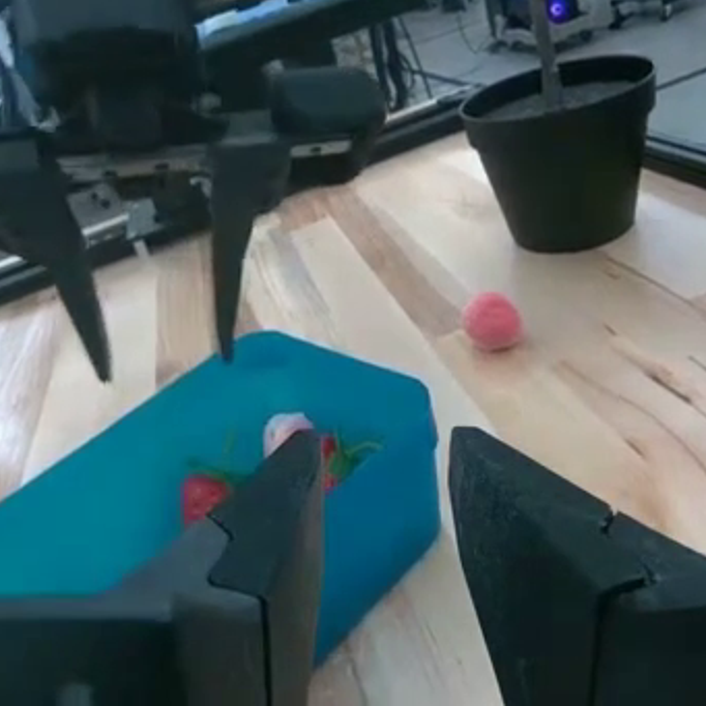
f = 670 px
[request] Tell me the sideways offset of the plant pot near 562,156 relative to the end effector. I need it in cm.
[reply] 13.2 cm right
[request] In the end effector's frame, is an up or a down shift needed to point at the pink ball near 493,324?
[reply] down
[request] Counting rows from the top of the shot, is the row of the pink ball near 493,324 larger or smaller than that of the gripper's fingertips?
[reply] smaller
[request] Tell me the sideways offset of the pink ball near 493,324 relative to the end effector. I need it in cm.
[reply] 8.4 cm right
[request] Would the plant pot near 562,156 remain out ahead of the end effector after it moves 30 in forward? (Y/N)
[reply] N
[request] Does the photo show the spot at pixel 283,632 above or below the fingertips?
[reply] below
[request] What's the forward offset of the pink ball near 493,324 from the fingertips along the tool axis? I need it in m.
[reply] roughly 0.257 m
